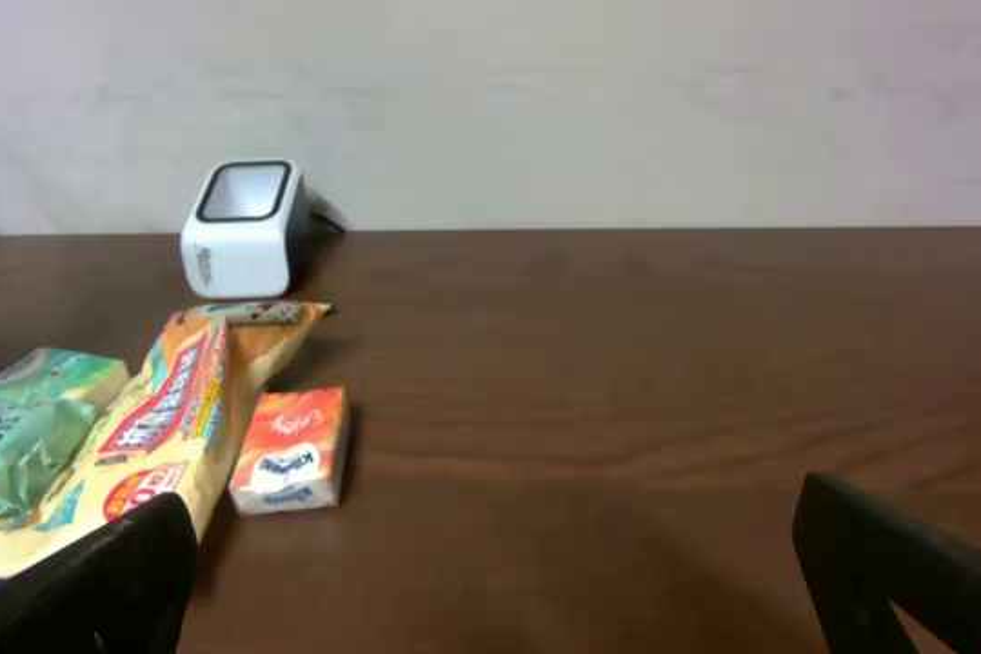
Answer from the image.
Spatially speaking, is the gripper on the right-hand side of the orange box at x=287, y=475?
yes
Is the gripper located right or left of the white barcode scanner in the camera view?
right
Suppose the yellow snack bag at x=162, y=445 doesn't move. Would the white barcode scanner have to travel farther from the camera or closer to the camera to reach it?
closer
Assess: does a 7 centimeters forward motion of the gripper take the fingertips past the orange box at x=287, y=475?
no
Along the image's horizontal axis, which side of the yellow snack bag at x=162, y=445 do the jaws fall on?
right
